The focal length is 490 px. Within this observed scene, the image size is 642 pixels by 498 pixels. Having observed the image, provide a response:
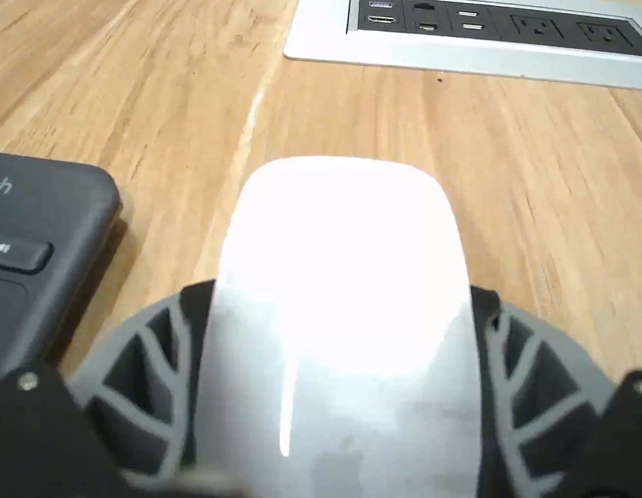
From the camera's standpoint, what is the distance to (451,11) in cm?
27.2

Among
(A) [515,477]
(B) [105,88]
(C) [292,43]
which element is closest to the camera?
(A) [515,477]

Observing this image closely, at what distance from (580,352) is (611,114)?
167 millimetres

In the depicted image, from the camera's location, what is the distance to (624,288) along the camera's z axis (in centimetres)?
14.6

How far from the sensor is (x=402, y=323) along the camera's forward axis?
10.3cm

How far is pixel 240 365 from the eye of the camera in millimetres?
101

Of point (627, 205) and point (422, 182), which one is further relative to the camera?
point (627, 205)

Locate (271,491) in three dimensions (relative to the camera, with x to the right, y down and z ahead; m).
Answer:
(-0.009, 0.044, 0.092)

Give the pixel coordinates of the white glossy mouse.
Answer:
(344, 336)

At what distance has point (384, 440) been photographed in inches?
3.70

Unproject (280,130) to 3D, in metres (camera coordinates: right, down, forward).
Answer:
(-0.017, -0.047, 0.193)

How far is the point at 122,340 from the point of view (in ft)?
0.307

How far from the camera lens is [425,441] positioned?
0.308ft

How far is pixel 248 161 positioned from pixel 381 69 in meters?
0.090

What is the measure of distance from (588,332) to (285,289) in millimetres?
90

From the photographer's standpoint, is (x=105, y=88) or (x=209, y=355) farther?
(x=105, y=88)

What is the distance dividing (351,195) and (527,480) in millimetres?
76

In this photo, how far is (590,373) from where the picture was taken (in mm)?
83
